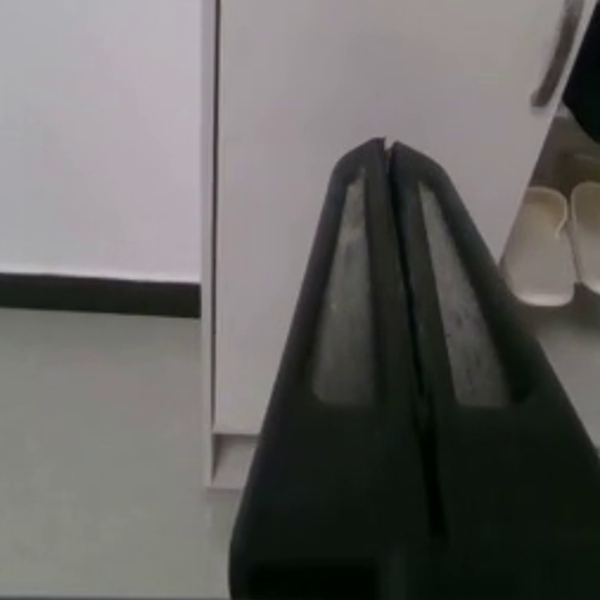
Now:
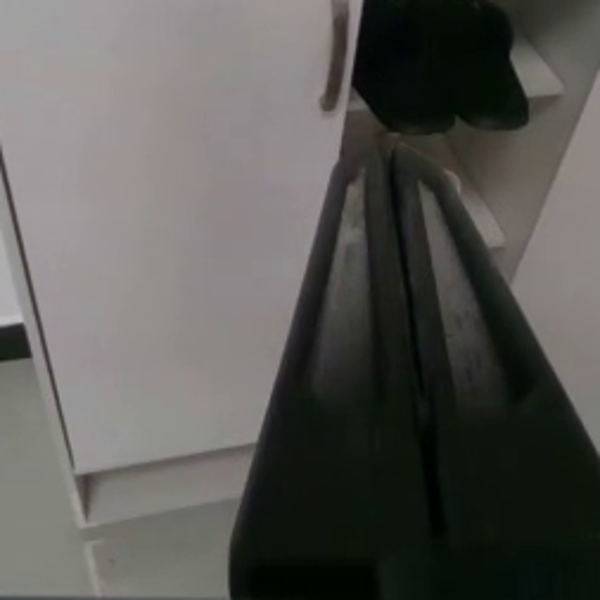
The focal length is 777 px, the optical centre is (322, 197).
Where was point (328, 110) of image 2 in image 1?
[539, 106]
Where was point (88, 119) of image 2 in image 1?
[305, 81]
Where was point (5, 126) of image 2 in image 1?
[229, 76]
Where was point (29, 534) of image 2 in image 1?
[159, 482]
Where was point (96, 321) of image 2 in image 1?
[267, 283]
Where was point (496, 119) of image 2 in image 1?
out of view
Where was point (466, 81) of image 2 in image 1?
out of view
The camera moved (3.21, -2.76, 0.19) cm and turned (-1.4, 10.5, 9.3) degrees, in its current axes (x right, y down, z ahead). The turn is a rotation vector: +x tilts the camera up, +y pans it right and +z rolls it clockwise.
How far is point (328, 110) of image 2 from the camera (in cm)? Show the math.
In image 1: (539, 106)
Lens distortion: small
Corrected for the turn = (539, 106) rotated by (1.4, -10.5, -9.3) degrees = (374, 68)
Shift in x = 374 - 328 = 46 px
Pixels from centre = 374 - 322 = 52 px
Depth = (focal length * move right - pixels from centre * move ahead) / shift = (777 * 3.21 - 52 * 0.19) / 46 = (2494.17 - 9.88) / 46 = 2484.29 / 46 = 54.0 cm
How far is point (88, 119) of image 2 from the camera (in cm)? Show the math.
In image 1: (305, 81)
Lens distortion: small
Corrected for the turn = (305, 81) rotated by (1.4, -10.5, -9.3) degrees = (140, 75)
Shift in x = 140 - 88 = 52 px
Pixels from centre = 140 - 322 = -182 px
Depth = (focal length * move right - pixels from centre * move ahead) / shift = (777 * 3.21 - (-182) * 0.19) / 52 = (2494.17 - (-34.58)) / 52 = 2528.75 / 52 = 48.6 cm
